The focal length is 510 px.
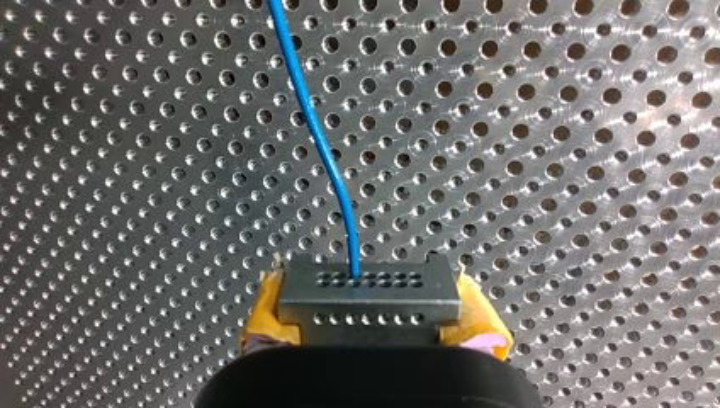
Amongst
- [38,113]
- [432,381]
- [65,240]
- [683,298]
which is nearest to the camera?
[432,381]

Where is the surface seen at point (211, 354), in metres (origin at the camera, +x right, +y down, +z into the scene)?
(-0.113, 0.102, 0.384)

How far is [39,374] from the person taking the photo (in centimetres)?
43.7

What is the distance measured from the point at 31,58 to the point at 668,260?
0.38m

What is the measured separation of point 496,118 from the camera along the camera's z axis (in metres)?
0.27

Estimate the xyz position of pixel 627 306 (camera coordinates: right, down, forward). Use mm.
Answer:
(154, 51, 297)

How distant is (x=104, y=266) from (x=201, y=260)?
0.08 m

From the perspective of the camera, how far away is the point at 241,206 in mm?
324

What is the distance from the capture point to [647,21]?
23.2 centimetres

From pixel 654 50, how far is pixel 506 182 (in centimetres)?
9.1

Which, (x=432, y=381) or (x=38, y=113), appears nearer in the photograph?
(x=432, y=381)

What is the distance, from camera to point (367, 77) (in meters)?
0.27

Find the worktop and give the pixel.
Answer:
(595, 170)

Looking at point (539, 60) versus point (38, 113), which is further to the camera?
point (38, 113)

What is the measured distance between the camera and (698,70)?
0.777 ft

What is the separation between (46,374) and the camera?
1.428 ft

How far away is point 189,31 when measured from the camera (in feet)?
0.91

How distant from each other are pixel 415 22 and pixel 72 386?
405 millimetres
